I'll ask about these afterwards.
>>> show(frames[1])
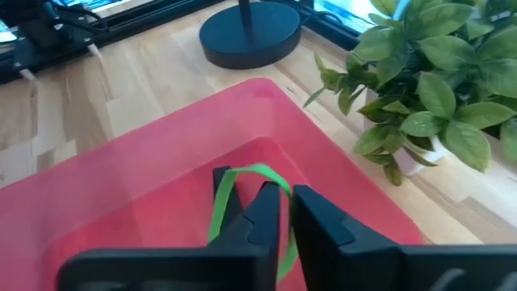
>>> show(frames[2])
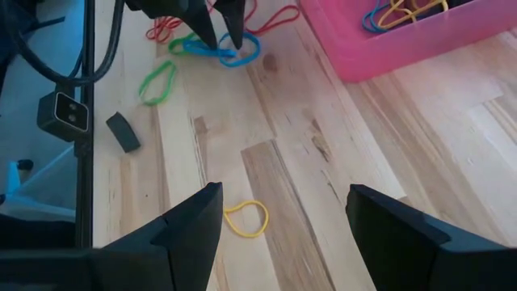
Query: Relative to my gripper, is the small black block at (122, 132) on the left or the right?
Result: left
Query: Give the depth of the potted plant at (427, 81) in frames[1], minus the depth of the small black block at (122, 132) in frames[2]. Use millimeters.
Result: -176 millimeters
